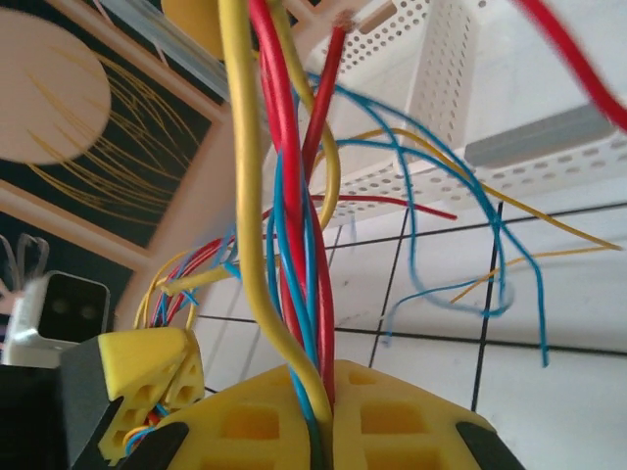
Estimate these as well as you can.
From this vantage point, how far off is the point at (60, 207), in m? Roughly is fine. 0.62 m
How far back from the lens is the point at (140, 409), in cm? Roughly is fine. 18 cm
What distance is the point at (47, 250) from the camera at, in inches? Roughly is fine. 24 in
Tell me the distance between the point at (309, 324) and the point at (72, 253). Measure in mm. 679 mm
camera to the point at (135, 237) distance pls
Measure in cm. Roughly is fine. 69 cm
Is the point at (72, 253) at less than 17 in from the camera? No
